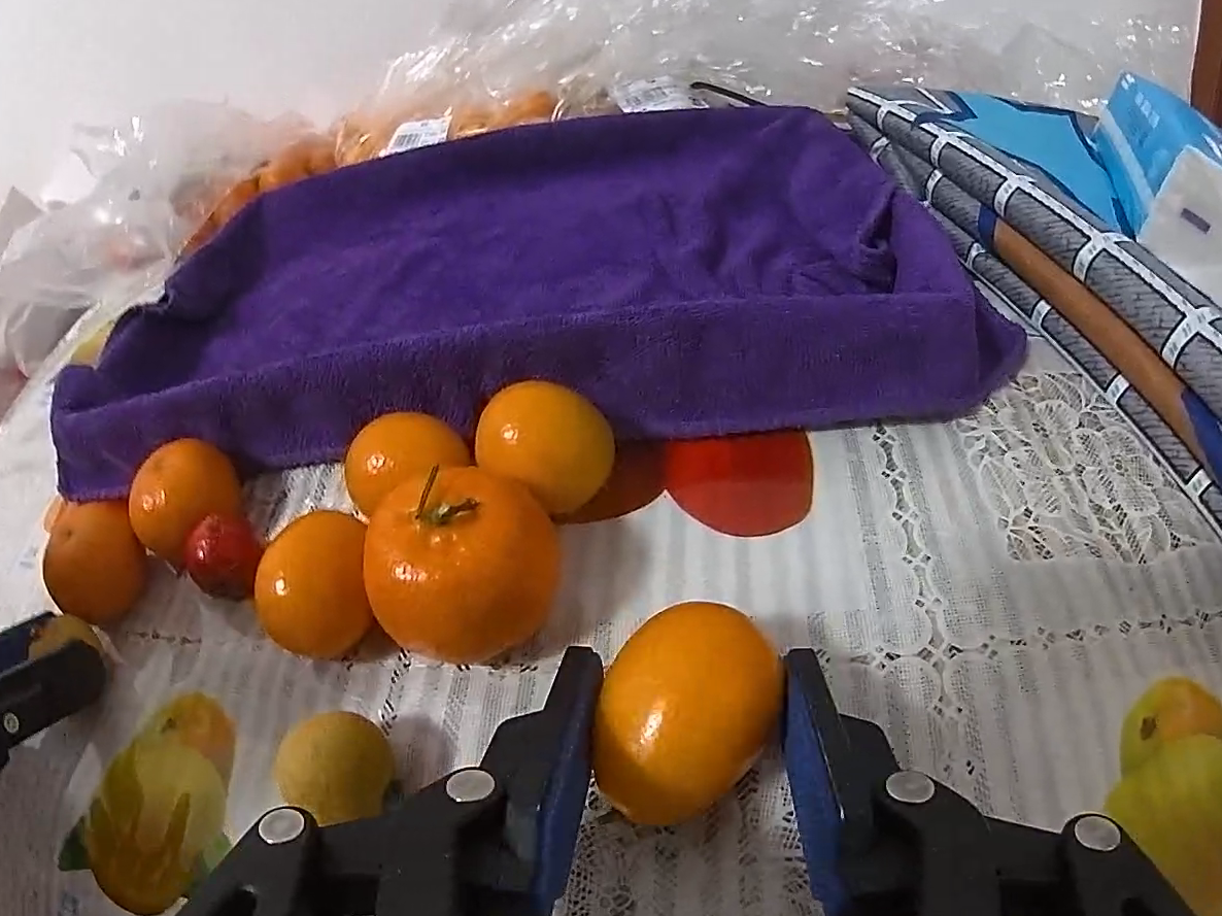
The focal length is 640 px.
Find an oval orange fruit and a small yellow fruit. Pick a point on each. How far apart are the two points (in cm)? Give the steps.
Oval orange fruit: pixel (687, 725), depth ≈ 9.7 cm
Small yellow fruit: pixel (333, 751), depth ≈ 10.2 cm
Offset across the image ≈ 7.0 cm
Depth offset = 10.2 - 9.7 = 0.5 cm
Total distance = √(offset across the image² + depth offset²) = √(7.0² + 0.5²) = 7.0 cm
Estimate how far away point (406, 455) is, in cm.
14.2
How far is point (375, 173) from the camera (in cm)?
28.5
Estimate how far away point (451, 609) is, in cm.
11.5
